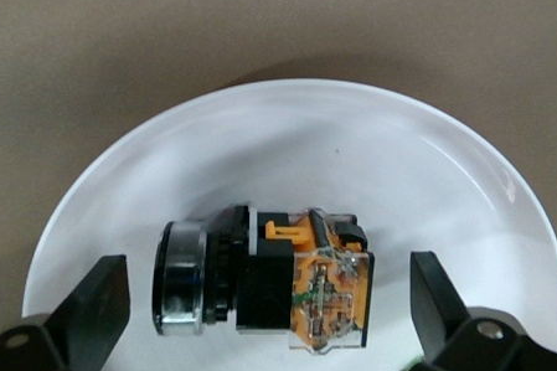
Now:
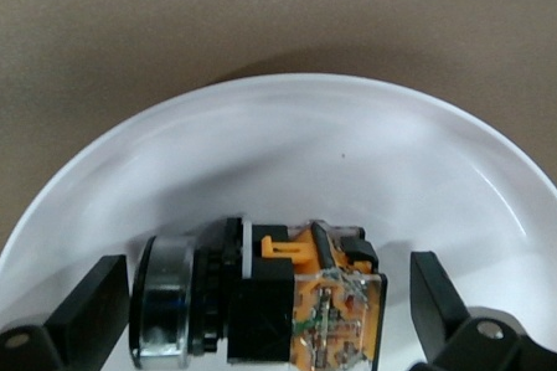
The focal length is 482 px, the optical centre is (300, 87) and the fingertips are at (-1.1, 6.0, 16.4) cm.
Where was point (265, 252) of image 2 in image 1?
[268, 234]
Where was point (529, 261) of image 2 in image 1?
[501, 238]
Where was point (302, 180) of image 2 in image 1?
[302, 172]
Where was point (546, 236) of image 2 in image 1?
[518, 219]
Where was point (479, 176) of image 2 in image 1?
[457, 168]
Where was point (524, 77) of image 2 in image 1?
[497, 81]
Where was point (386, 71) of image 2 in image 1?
[374, 76]
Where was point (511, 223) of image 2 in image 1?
[487, 209]
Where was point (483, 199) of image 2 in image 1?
[462, 189]
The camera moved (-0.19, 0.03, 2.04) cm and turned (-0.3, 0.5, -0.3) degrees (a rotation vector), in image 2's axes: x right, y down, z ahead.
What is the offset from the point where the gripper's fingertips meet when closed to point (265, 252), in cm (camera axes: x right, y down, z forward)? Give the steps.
In image 1: (268, 234)
Lens distortion: small
With the camera's turn undone = (268, 234) rotated by (0.3, -0.5, 0.3) degrees = (263, 231)
Parallax in y = 231 - 252 = -21 px
Pixels from centre = 231 - 87 = 144 px
Depth = (focal length · move down - pixels from centre · move ahead) / parallax = (482 · 0.03 - 144 · 2.04) / (-21) = (14.46 - 293.76) / (-21) = -279.3 / (-21) = 13.3 cm
Right of the camera = (x - centre x) · depth / focal length = (265 - 300) · 13.3 / 482 = -1.0 cm
Down from the camera = (y - centre y) · depth / focal length = (252 - 87) · 13.3 / 482 = 4.6 cm
Offset = (right, down, depth) - fingertips = (-1.0, 4.6, 13.3) - (-1.1, 6.0, 16.4) = (0.1, -1.4, -3.1) cm
If I closed now, would that point be between the fingertips? maybe
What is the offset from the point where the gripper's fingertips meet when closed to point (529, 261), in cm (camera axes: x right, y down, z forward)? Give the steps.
In image 1: (501, 238)
Lens distortion: small
With the camera's turn undone = (501, 238) rotated by (0.3, -0.5, 0.3) degrees = (495, 236)
Parallax in x = 495 - 529 = -34 px
Pixels from centre = 495 - 300 = 195 px
Depth = (focal length · move right - pixels from centre · move ahead) / parallax = (482 · (-0.19) - 195 · 2.04) / (-34) = (-91.58 - 397.8) / (-34) = -489.38 / (-34) = 14.4 cm
Right of the camera = (x - centre x) · depth / focal length = (529 - 300) · 14.4 / 482 = 6.8 cm
Down from the camera = (y - centre y) · depth / focal length = (261 - 87) · 14.4 / 482 = 5.2 cm
Offset = (right, down, depth) - fingertips = (6.8, 5.2, 14.4) - (-1.1, 6.0, 16.4) = (7.9, -0.8, -2.0) cm
If I closed now, would that point be between the fingertips? no
